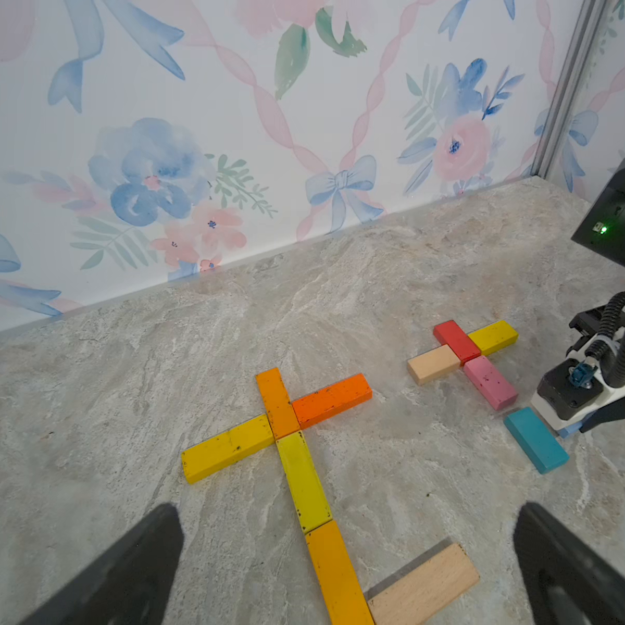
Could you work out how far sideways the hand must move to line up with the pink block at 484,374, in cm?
15.8 cm to the right or so.

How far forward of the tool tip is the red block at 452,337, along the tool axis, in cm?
33.1 cm along the approach axis.

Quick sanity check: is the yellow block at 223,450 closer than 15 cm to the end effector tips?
nope

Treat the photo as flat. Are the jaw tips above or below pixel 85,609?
In the photo, the jaw tips are above pixel 85,609.

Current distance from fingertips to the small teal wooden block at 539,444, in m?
Something like 0.329 m.

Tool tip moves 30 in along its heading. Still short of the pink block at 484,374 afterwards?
nope

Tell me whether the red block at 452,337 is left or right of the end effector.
Should be right.

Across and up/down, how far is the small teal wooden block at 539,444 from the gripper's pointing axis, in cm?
Move the gripper 19.2 cm to the right and 17.9 cm down.

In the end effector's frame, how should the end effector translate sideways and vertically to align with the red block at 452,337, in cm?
The in-plane displacement from the gripper axis to the red block at 452,337 amounts to 13.3 cm to the right and 13.9 cm down.

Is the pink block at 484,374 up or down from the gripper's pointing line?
In the gripper's own frame, pointing straight at the pink block at 484,374 requires the gripper to move down.

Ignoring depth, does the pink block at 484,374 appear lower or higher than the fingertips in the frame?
The pink block at 484,374 is higher in the frame.

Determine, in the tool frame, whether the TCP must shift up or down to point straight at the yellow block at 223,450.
For pointing at the yellow block at 223,450, the required vertical shift in the tool frame is down.

